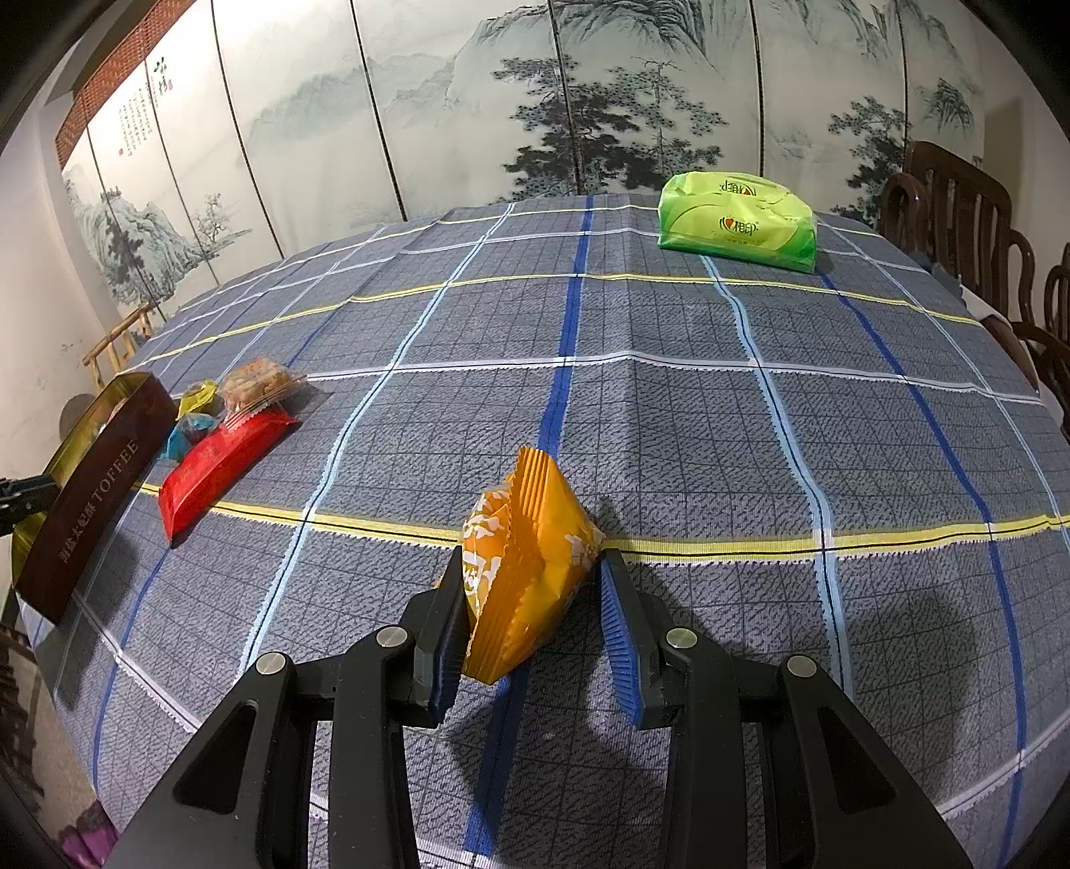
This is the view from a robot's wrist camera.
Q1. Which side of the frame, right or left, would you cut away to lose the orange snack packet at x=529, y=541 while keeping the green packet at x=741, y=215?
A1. Left.

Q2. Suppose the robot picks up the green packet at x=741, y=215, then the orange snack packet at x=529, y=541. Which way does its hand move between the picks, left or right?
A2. Left.

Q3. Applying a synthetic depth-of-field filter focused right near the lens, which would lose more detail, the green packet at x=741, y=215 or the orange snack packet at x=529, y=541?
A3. The green packet.

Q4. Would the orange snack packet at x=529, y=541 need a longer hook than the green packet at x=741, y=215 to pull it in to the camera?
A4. No.

